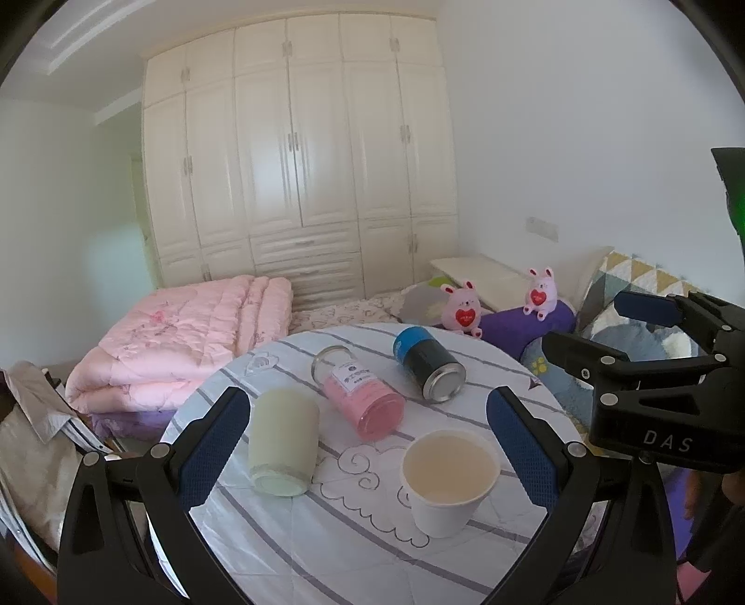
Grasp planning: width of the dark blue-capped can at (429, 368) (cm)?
6.0 centimeters or so.
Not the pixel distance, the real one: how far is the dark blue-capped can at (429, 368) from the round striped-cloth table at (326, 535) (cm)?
About 22.8 centimeters, straight-line.
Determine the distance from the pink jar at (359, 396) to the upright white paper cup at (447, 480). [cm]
Roughly 14.6 centimeters.
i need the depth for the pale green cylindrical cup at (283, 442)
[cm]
The depth is 24.3 centimeters.
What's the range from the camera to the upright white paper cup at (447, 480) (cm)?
The depth is 17.5 centimeters.
